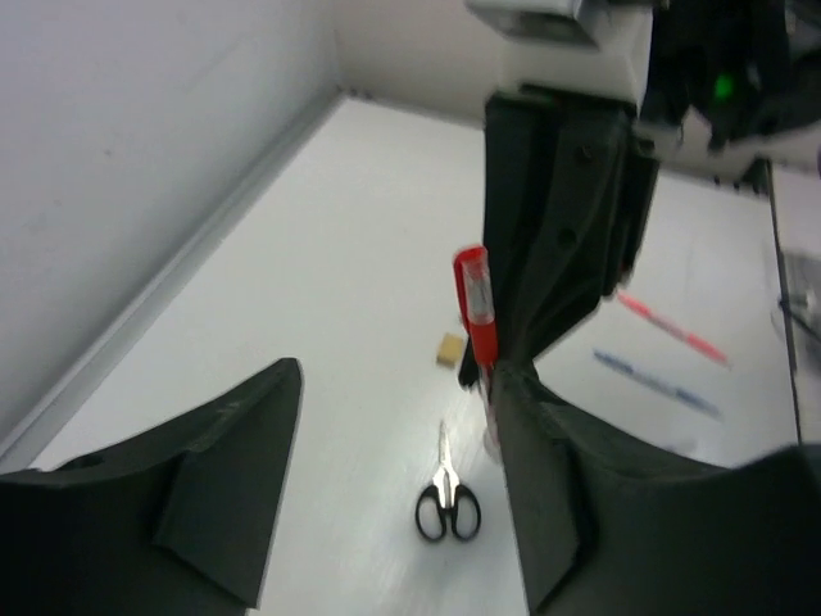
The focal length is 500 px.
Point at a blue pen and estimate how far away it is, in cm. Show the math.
Location: (617, 365)
Endpoints: (594, 353), (719, 414)
Size in the image = √((719 - 594)² + (414 - 353)²) = 139 px
Real size ≈ 14.1 cm
Depth = focal length · real size / size in the image = 500 · 14.1 / 139 = 50.7 cm
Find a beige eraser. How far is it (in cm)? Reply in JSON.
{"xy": [452, 347], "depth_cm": 54.7}
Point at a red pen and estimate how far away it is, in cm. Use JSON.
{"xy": [697, 343], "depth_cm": 57.6}
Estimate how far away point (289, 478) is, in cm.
46.4
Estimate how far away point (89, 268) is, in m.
0.552
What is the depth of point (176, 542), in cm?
7.5
